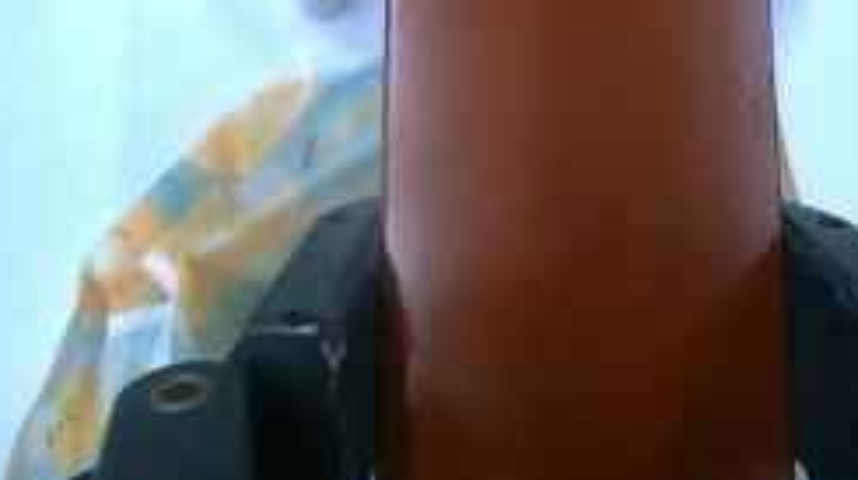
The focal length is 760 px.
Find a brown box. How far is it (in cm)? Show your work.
Position in the image: (572, 240)
Edge pixels: (386, 224), (779, 224)
Apparent span = 779 - 386 = 393 px
True span ≈ 4.3 cm
Distance from the camera = focal length · true span / apparent span = 760 · 4.3 / 393 = 8.3 cm
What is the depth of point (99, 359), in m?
0.23
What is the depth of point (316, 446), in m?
0.07
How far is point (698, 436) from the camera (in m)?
0.08
